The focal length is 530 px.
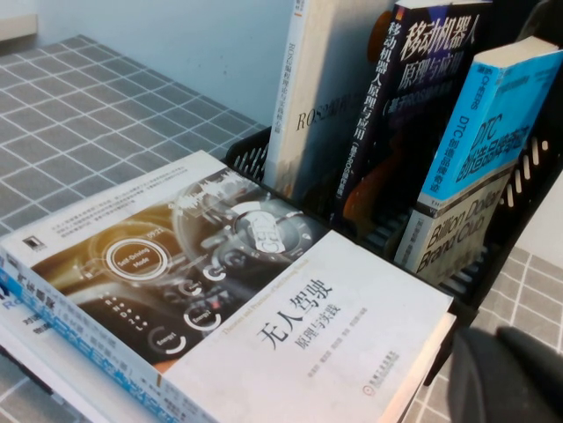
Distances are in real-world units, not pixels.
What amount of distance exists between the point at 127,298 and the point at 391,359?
0.539 feet

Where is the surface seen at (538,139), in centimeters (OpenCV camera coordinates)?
(26.9, -8.7, 55.9)

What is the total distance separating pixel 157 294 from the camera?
1.074 ft

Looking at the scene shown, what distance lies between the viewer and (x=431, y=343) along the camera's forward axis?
13.84 inches

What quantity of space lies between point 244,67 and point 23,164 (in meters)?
0.30

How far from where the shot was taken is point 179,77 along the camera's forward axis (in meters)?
0.75

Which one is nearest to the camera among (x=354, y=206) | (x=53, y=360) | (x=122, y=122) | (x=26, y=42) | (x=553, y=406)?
(x=553, y=406)

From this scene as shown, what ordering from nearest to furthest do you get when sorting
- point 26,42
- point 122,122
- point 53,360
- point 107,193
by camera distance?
1. point 53,360
2. point 107,193
3. point 122,122
4. point 26,42

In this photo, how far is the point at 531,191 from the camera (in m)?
0.58

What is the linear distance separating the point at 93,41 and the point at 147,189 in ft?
1.60

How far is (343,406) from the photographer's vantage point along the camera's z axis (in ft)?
0.97

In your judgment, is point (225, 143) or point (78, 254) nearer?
point (78, 254)

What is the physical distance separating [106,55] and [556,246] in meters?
0.65

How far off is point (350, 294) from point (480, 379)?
0.27 m

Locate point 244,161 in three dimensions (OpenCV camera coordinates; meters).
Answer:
(-0.034, -0.059, 0.511)

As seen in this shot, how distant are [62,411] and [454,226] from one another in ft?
1.16

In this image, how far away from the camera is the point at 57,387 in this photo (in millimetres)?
319

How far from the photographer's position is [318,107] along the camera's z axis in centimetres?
50.7

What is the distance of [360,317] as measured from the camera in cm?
35.0

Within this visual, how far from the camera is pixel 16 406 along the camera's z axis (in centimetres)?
34.8

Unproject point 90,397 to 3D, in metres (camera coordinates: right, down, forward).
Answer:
(-0.111, 0.102, 0.315)

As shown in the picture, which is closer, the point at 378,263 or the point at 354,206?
the point at 378,263
